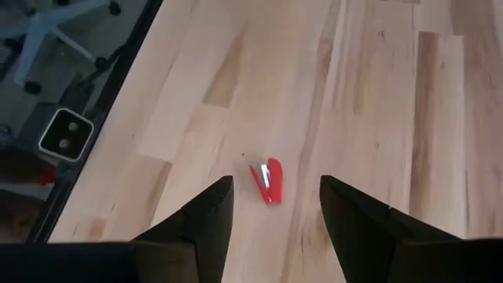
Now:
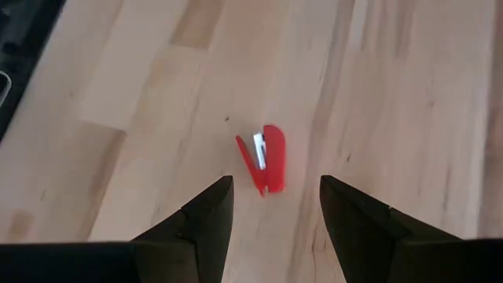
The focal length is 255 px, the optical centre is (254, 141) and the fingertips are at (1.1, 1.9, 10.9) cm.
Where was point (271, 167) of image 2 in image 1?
[273, 187]
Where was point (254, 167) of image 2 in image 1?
[262, 187]
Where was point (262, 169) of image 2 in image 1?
[267, 188]
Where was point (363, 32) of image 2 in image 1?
[333, 97]
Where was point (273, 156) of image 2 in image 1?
[274, 179]
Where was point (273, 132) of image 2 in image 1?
[274, 163]
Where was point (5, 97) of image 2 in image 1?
[89, 137]
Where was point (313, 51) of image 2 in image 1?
[300, 109]
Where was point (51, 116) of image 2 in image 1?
[119, 151]
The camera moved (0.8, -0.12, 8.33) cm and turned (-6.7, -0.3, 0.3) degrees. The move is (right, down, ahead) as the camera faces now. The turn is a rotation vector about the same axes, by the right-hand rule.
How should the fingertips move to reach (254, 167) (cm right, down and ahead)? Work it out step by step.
Match in image 1: (262, 187)
Lens distortion: small, but the point shifts too little to triangulate reliably
Depth ≈ 15.4 cm
Right of the camera = (x - centre x) * depth / focal length = (254 - 254) * 15.4 / 255 = 0.0 cm
Down from the camera = (y - centre y) * depth / focal length = (167 - 141) * 15.4 / 255 = 1.6 cm
From the fingertips = (right, down, depth) - fingertips = (0.0, 1.6, 15.4) - (1.1, 1.9, 10.9) = (-1.1, -0.3, 4.5) cm
Would the fingertips close on that exact spot? no
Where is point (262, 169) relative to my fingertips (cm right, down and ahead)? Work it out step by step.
Match in image 1: (267, 188)
Lens distortion: small
With the camera's turn undone = (267, 188) rotated by (6.7, 0.3, -0.3) degrees = (268, 158)
Shift in y = 158 - 169 = -11 px
Pixels from centre = 158 - 141 = 17 px
Depth = (focal length * move down - pixels from centre * move ahead) / shift = (255 * (-0.12) - 17 * 8.33) / (-11) = (-30.6 - 141.61) / (-11) = -172.21 / (-11) = 15.7 cm
Right of the camera = (x - centre x) * depth / focal length = (262 - 254) * 15.7 / 255 = 0.5 cm
Down from the camera = (y - centre y) * depth / focal length = (169 - 141) * 15.7 / 255 = 1.7 cm
From the fingertips = (right, down, depth) - fingertips = (0.5, 1.7, 15.7) - (1.1, 1.9, 10.9) = (-0.6, -0.2, 4.8) cm
Would the fingertips close on that exact spot? no
